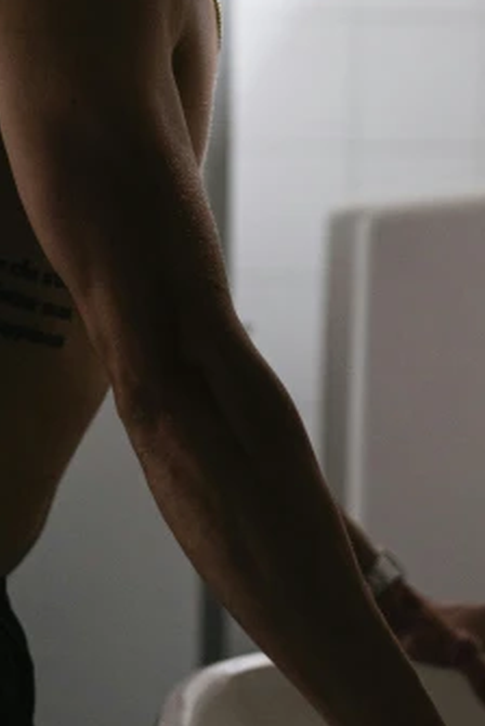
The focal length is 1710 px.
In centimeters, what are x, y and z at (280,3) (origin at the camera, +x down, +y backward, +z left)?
(-58, -274, -6)

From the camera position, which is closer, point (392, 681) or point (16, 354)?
point (392, 681)

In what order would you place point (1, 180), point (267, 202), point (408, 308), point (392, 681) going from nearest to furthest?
point (392, 681)
point (1, 180)
point (408, 308)
point (267, 202)

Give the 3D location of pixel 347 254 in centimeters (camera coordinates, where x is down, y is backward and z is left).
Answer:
(-13, -202, -12)

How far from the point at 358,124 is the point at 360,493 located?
0.90 metres

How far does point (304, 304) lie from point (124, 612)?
0.78m

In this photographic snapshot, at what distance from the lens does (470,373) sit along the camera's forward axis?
6.53 ft

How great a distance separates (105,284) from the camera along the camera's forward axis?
895 mm

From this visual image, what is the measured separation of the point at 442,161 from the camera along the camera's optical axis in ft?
9.23

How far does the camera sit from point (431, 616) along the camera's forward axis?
1.31 m

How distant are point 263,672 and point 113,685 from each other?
92 cm

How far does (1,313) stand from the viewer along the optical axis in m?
1.13

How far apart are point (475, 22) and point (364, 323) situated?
0.97 m

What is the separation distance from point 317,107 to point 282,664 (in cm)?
202

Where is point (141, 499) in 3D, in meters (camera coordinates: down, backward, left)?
(0.17, -2.10, 0.12)

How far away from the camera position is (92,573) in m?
2.20

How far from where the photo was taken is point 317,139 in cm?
279

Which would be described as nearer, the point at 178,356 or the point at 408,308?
the point at 178,356

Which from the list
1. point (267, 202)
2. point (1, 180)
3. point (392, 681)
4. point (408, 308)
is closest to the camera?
point (392, 681)

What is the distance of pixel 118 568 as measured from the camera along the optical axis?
2156 mm

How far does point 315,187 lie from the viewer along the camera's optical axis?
2798 mm

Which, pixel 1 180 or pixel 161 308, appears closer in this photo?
pixel 161 308

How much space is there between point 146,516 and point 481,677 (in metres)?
0.87
